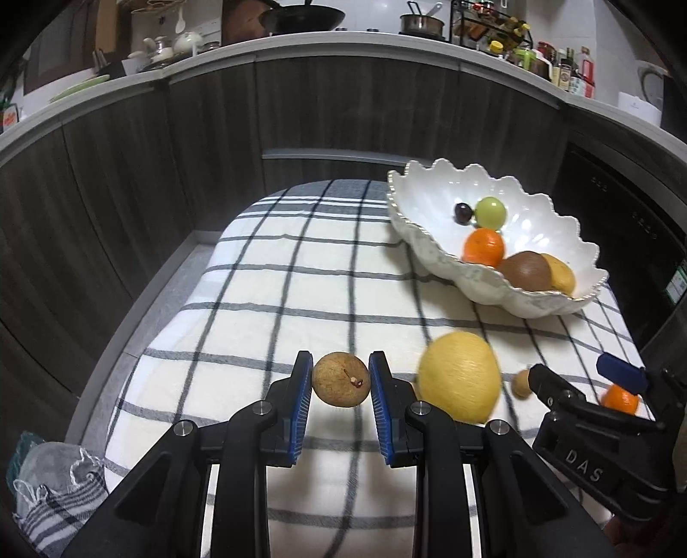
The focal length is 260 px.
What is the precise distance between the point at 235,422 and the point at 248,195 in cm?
95.5

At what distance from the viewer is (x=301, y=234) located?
30.7 centimetres

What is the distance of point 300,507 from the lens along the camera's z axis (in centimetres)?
11.4

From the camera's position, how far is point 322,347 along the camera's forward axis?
7.82 inches

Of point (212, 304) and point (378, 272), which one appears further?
point (378, 272)

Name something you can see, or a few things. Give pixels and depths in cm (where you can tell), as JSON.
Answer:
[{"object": "small brown longan", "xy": [341, 379], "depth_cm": 10.3}, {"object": "crumpled cloth", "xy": [52, 485]}]

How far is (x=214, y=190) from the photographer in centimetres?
87.4

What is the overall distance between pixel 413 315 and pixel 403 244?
0.109 metres

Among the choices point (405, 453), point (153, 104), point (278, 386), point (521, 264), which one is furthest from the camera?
point (153, 104)

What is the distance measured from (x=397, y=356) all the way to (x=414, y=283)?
86mm

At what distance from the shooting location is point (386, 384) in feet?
0.293

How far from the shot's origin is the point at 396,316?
0.224m

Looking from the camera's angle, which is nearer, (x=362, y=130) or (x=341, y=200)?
(x=341, y=200)

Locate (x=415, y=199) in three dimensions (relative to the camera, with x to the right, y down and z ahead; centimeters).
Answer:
(9.6, -11.8, 31.3)

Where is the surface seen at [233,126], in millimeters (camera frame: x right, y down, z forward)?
(-350, -543, 691)

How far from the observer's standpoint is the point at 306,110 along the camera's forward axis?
648 millimetres

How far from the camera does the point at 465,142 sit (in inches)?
25.11

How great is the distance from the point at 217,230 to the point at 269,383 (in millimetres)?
1020
